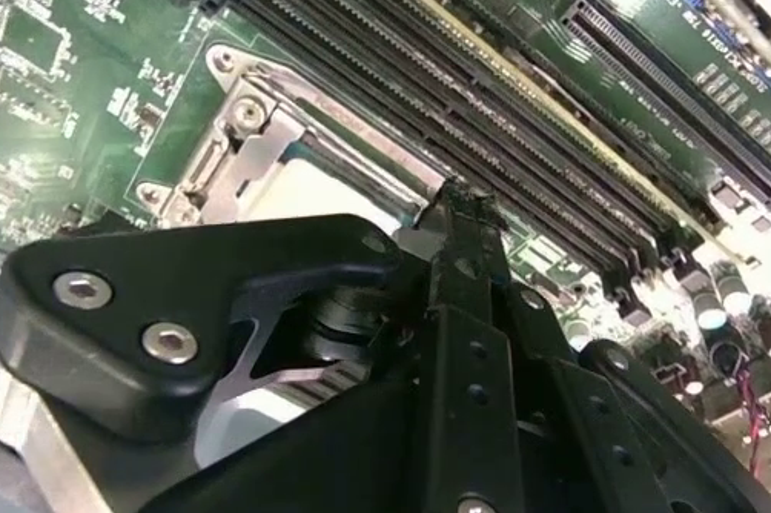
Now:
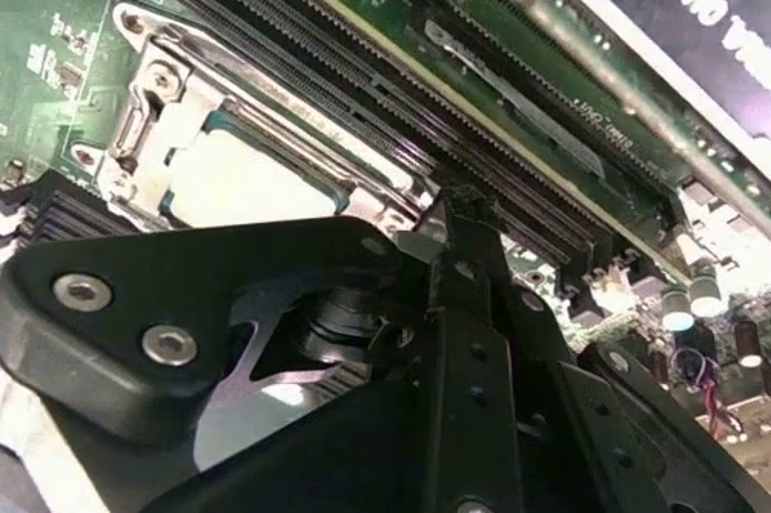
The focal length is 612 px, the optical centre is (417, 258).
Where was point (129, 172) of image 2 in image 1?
[197, 207]
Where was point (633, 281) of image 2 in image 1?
[680, 278]
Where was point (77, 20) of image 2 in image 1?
[167, 64]
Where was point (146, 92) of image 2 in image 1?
[227, 128]
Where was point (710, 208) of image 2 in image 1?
[737, 211]
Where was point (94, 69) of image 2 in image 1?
[174, 110]
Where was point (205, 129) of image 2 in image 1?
[282, 160]
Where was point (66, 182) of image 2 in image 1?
[124, 222]
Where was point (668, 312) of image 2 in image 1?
[703, 311]
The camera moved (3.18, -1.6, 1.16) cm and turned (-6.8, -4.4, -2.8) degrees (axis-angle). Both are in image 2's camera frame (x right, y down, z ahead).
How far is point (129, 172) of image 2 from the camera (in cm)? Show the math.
Same point in image 1: (197, 207)
Lens distortion: small
With the camera's turn undone = (197, 207) rotated by (6.8, 4.4, 2.8) degrees = (250, 125)
Disparity in x = 250 - 129 = 121 px
Pixels from centre = 250 - 417 = -167 px
Depth = (focal length · move right - pixels from centre · move ahead) / disparity = (612 · 3.18 - (-167) · 1.16) / 121 = (1946.16 - (-193.72)) / 121 = 2139.88 / 121 = 17.7 cm
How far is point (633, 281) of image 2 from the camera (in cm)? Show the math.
Same point in image 1: (680, 278)
Lens distortion: small
With the camera's turn undone = (680, 278) rotated by (6.8, 4.4, 2.8) degrees = (739, 219)
Disparity in x = 739 - 633 = 106 px
Pixels from centre = 739 - 417 = 322 px
Depth = (focal length · move right - pixels from centre · move ahead) / disparity = (612 · 3.18 - 322 · 1.16) / 106 = (1946.16 - 373.52) / 106 = 1572.64 / 106 = 14.8 cm
